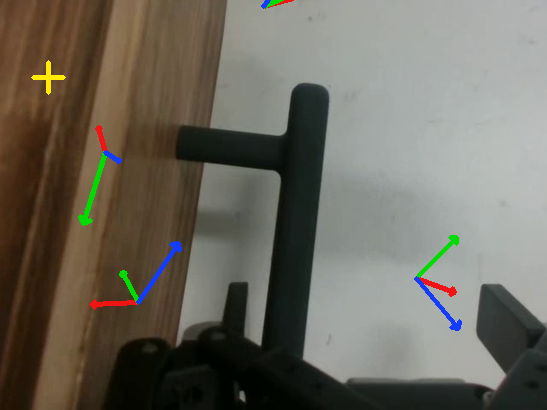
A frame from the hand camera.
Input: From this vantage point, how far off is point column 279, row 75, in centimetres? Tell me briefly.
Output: Looks like 28.3 centimetres.
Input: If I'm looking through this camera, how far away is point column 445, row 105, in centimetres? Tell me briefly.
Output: Estimated at 27.2 centimetres.
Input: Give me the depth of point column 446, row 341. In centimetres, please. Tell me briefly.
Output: Roughly 25.5 centimetres from the viewpoint.
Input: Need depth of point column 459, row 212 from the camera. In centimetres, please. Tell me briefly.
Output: Maybe 26.4 centimetres.
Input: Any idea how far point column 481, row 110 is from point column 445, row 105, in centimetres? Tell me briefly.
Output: Straight line: 1.8 centimetres.
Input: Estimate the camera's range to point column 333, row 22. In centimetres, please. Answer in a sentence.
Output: That's 28.5 centimetres.
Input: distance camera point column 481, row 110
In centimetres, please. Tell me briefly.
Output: Depth: 27.1 centimetres.
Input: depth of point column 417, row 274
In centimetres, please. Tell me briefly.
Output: 26.1 centimetres from the camera.
